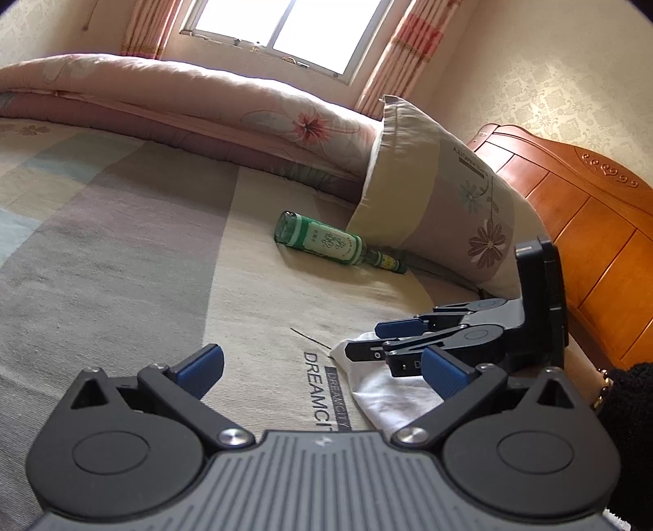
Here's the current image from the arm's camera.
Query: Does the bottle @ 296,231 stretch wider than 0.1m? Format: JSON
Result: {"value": false}
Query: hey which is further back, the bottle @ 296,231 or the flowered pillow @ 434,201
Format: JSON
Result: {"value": "flowered pillow"}
